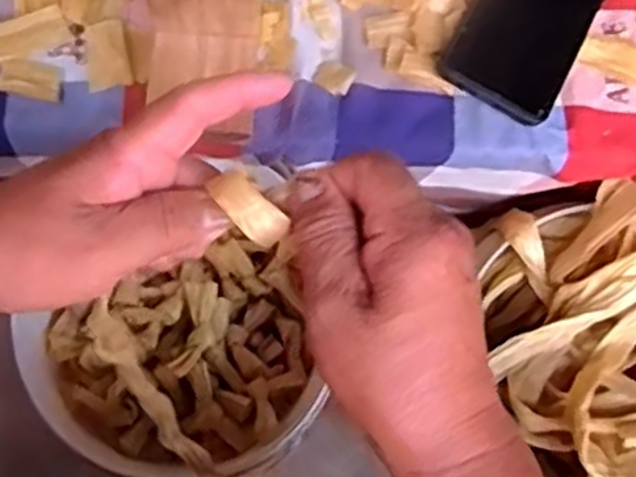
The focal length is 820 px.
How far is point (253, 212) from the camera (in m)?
0.34
